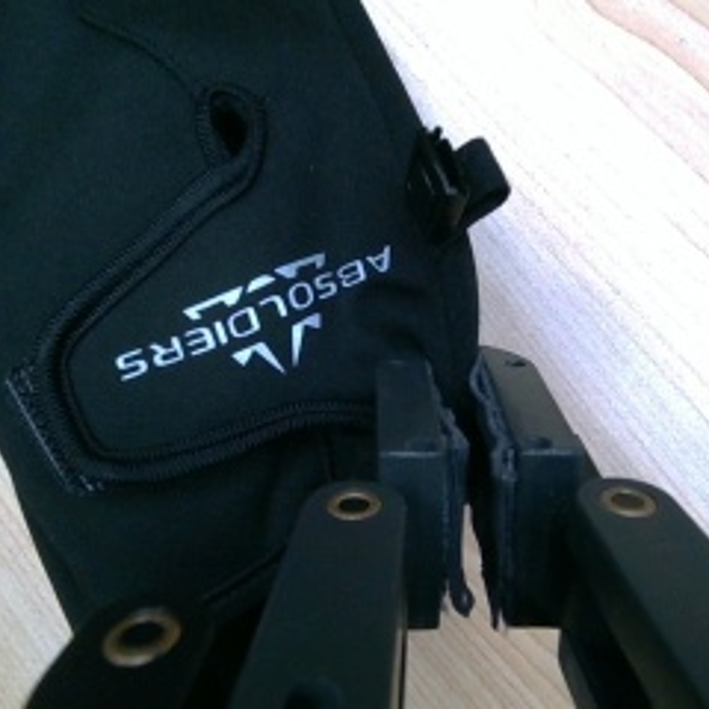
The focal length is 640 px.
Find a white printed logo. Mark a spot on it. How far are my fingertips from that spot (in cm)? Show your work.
Where the fingertips would meet: at (445, 391), depth ~ 11.2 cm
White printed logo: at (231, 317), depth ~ 9.3 cm
Ahead = object depth - fingertip depth = 9.3 - 11.2 = -1.9 cm
Right of the fingertips ~ -3.2 cm
Down from the fingertips ~ -1.2 cm
Total distance = sqrt(ahead**2 + right**2 + down**2) = sqrt((-1.9)**2 + (-3.2)**2 + (-1.2)**2) = 3.9 cm
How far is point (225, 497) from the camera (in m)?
0.094
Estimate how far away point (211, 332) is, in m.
0.093
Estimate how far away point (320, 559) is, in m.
0.061
